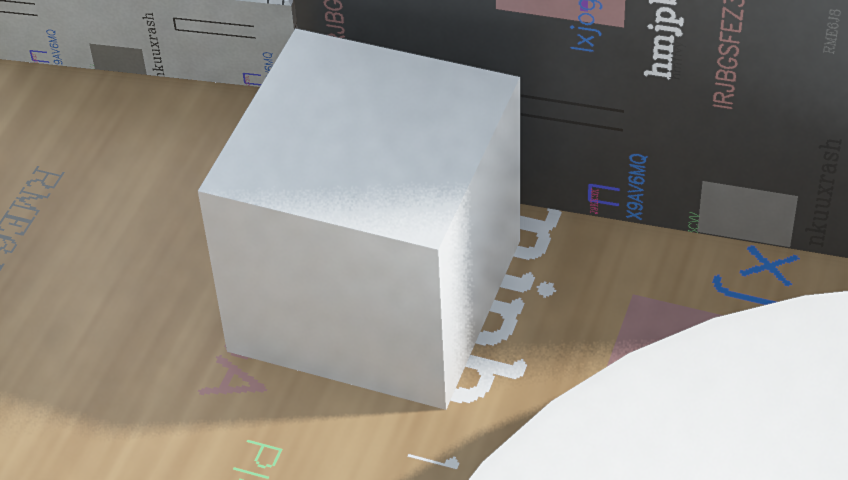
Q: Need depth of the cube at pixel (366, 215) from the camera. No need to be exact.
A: about 37 cm
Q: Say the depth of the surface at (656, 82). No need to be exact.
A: about 40 cm
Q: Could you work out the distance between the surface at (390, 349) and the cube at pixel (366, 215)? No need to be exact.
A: about 4 cm
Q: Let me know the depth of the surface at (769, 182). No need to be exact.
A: about 41 cm
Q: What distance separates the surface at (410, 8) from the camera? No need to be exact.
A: about 40 cm
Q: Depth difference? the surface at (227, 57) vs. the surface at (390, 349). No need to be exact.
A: about 7 cm
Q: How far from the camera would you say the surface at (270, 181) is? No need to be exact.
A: about 37 cm
